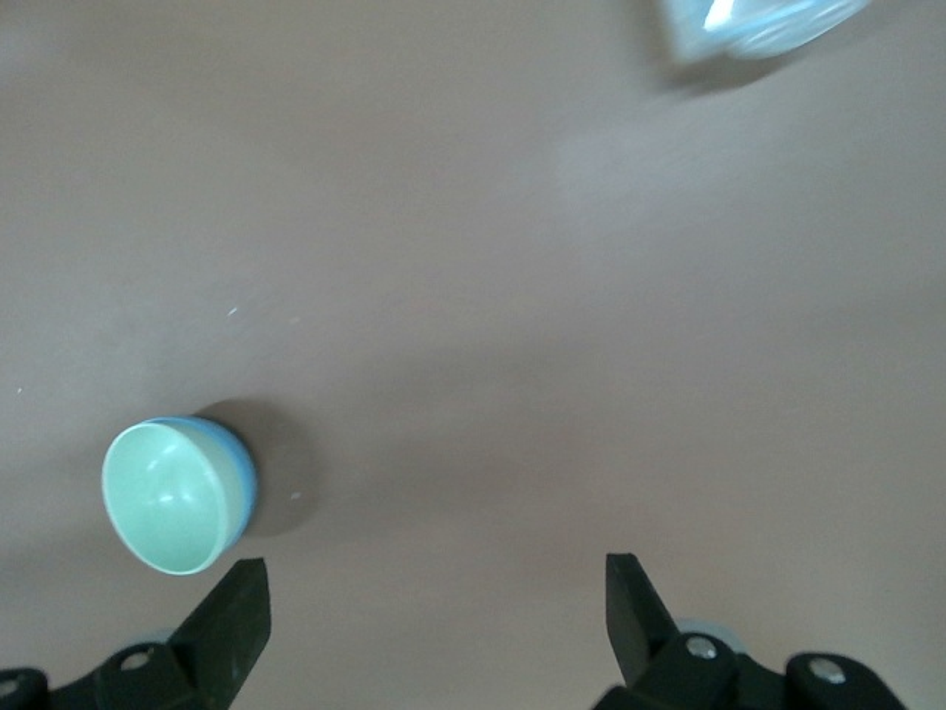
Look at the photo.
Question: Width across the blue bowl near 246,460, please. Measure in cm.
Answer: 12.5 cm

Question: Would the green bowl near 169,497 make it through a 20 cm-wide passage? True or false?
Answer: true

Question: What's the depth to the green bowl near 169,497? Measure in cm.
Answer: 51.6 cm

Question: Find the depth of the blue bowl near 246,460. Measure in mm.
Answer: 499 mm

